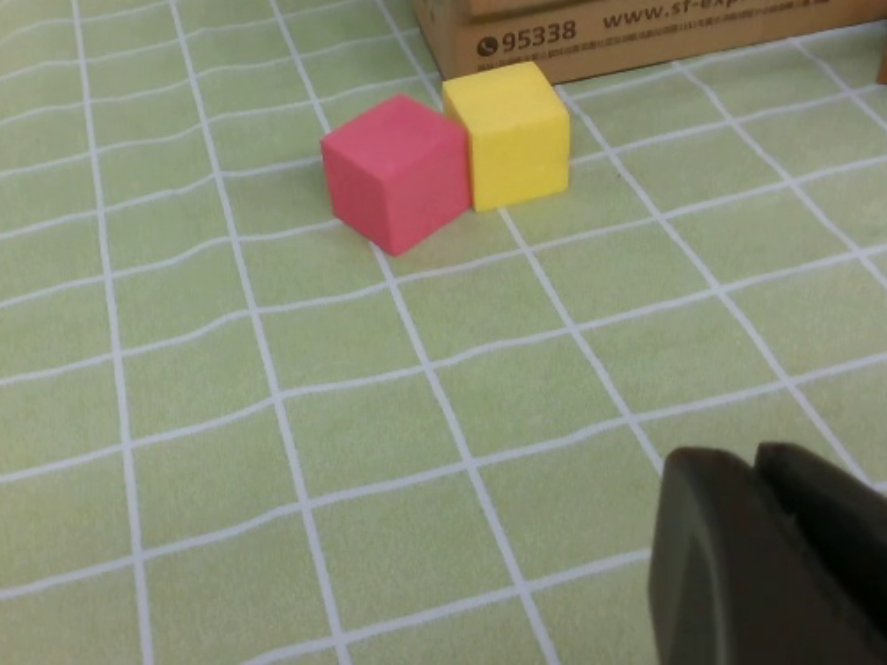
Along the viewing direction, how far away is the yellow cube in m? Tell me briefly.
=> It's roughly 0.367 meters from the lens.
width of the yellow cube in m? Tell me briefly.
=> Probably around 0.034 meters.
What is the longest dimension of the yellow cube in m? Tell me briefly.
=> About 0.048 meters, I think.
